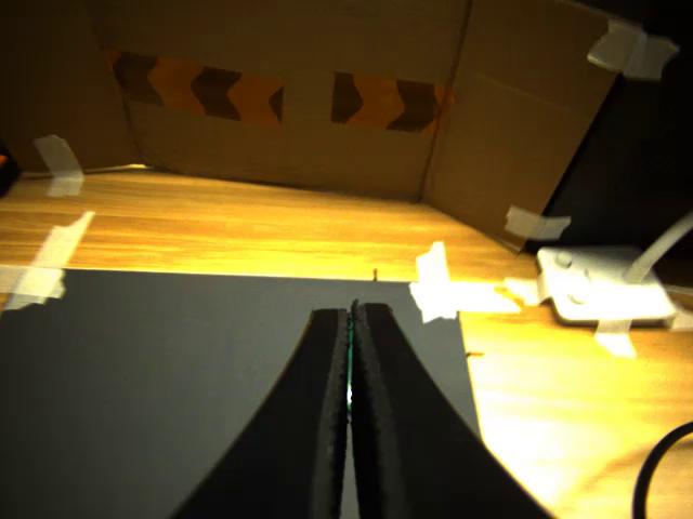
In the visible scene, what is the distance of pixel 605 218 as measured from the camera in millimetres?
485

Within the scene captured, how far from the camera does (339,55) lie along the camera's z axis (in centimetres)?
44.2

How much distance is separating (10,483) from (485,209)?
1.201ft

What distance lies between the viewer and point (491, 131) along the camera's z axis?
0.459 metres

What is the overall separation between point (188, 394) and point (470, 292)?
0.701ft

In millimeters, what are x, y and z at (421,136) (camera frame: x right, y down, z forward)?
(56, -92, 493)

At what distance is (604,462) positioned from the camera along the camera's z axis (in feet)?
1.350

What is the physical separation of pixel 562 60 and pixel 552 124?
47 millimetres

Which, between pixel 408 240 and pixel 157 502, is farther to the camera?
pixel 408 240

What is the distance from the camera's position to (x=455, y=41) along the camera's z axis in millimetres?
426

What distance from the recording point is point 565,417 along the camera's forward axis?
1.408 ft

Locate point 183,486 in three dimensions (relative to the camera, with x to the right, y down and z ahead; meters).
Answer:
(-0.092, 0.128, 0.374)

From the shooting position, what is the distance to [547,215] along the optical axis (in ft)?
1.586

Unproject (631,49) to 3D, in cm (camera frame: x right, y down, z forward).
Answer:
(15.7, -11.6, 36.5)

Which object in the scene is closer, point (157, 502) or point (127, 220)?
point (157, 502)

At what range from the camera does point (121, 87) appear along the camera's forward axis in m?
0.482

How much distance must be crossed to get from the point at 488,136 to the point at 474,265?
3.95 inches

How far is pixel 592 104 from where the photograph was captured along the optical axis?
0.401 m

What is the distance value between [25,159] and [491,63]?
355 mm

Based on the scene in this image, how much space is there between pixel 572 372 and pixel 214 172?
1.032 feet

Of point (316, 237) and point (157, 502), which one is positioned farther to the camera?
point (316, 237)
